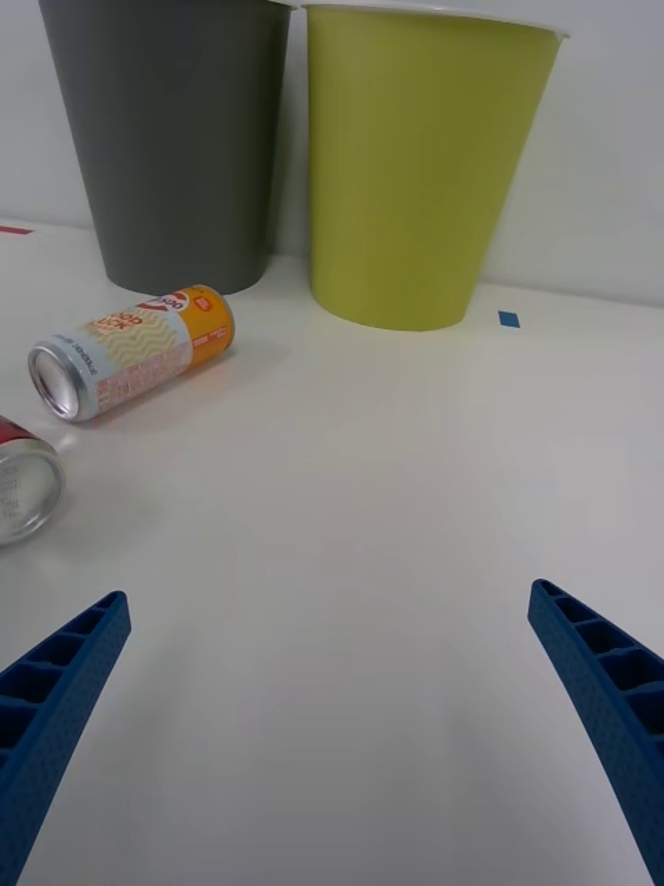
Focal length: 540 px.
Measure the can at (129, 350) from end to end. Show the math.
Physical span: about 13.8 cm
Opposite edges: (39, 391), (227, 307)
Span in the image = sqrt((227 - 39)^2 + (391 - 307)^2) = 206 px
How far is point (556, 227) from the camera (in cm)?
57.7
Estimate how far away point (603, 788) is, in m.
0.190
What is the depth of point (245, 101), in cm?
43.5
